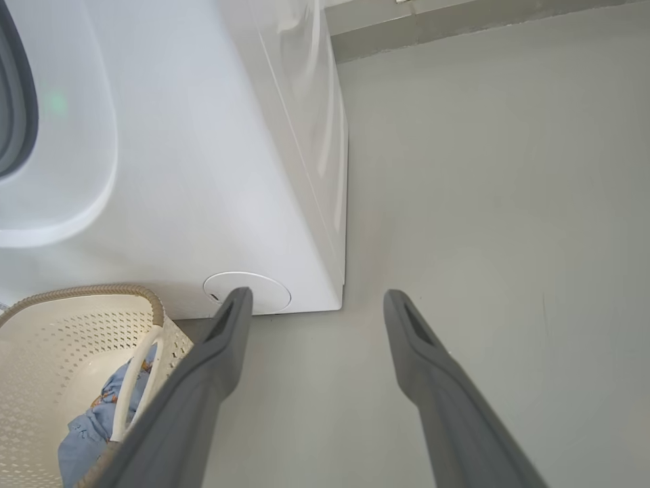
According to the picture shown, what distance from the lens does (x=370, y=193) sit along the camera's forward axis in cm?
56.9

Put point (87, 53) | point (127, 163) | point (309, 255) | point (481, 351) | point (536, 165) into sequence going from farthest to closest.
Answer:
point (536, 165)
point (481, 351)
point (309, 255)
point (127, 163)
point (87, 53)

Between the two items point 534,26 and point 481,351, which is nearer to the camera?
point 481,351

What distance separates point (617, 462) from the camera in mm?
293

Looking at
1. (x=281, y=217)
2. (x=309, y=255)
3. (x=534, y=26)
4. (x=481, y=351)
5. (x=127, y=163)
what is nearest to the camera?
(x=127, y=163)

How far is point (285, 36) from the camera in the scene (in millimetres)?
262

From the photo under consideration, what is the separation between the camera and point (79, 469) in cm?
34.3

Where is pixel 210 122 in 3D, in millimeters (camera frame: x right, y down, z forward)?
(-76, -81, 215)

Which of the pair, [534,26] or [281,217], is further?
[534,26]

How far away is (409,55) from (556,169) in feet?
1.601

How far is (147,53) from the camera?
0.588 feet

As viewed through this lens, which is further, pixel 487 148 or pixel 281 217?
pixel 487 148

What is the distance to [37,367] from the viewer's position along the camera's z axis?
0.440 meters

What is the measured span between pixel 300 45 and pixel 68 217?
0.955ft

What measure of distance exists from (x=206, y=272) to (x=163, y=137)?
0.610 feet

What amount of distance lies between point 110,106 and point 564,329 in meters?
0.474

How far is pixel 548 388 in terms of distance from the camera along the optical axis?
1.122 feet

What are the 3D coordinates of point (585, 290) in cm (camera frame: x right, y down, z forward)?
(30.0, 5.3, 39.2)

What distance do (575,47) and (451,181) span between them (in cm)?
43.7

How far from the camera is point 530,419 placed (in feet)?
1.082

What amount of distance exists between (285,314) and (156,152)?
0.295m

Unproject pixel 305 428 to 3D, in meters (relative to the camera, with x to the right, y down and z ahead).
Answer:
(-0.022, 0.208, 0.374)

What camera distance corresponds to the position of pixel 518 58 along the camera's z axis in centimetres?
68.7
